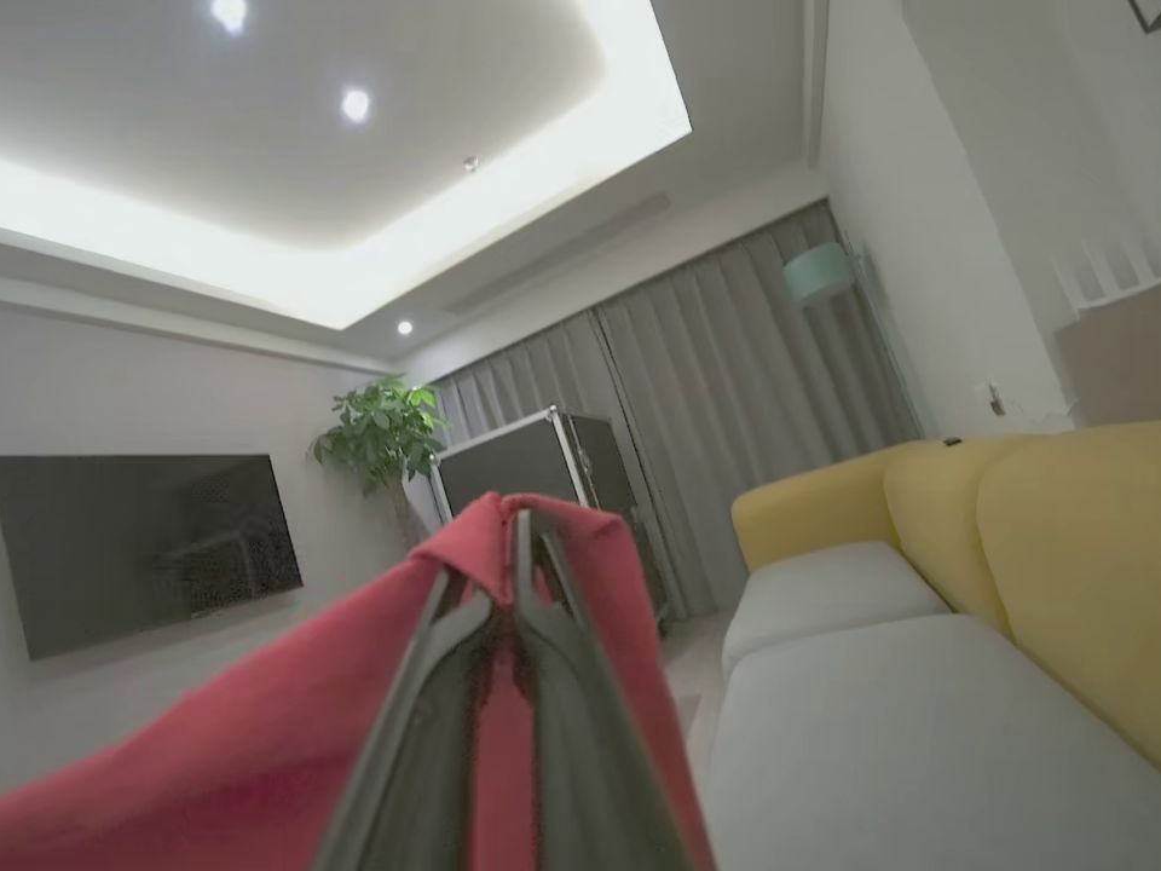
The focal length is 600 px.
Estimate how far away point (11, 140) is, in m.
1.984
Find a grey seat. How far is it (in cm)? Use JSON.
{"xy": [937, 749], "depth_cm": 77.2}
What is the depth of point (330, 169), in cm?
262.0
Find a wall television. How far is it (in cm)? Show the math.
Position in the image: (143, 546)
Endpoints: (8, 560), (279, 499)
Apparent size = √((279 − 8)² + (560 − 499)²) = 278 px
Real size ≈ 117.7 cm
Distance from the camera = focal length × real size / apparent size = 600 × 117.7 / 278 = 254.0 cm
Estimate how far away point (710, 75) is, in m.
2.453
